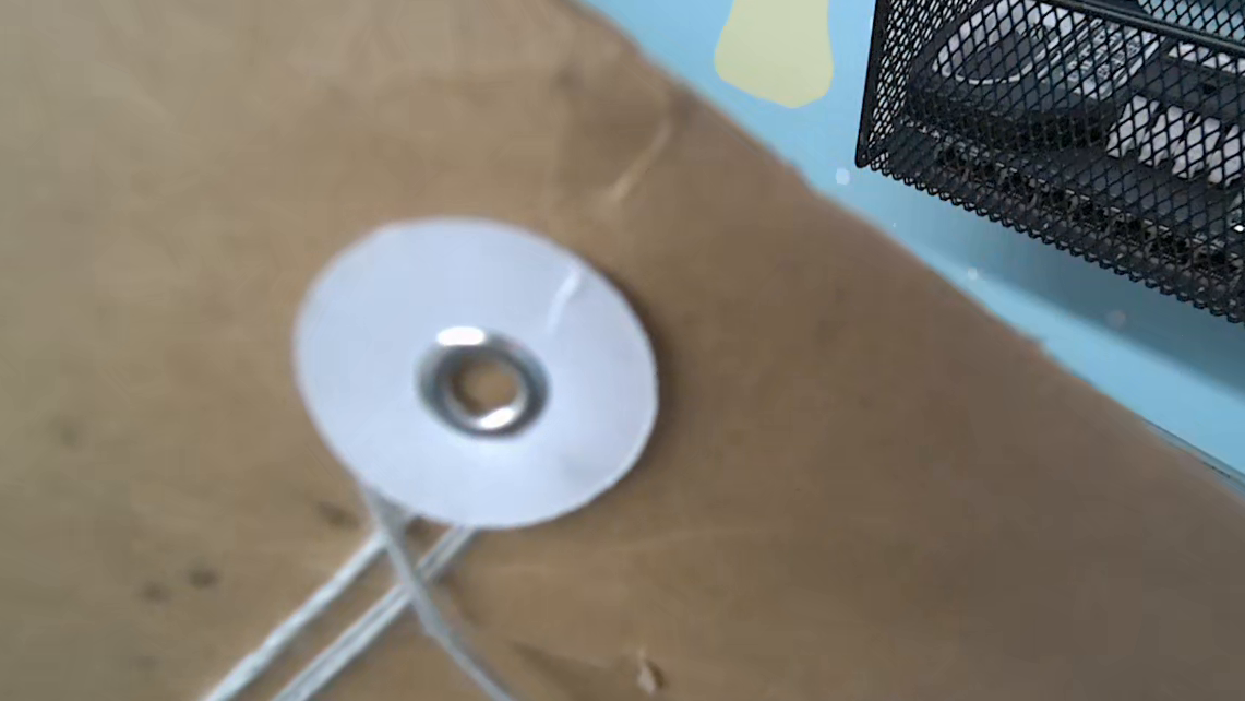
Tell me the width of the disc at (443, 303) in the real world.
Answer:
Looks like 2.9cm.
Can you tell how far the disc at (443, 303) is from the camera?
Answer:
The disc at (443, 303) sits about 5.6cm away.
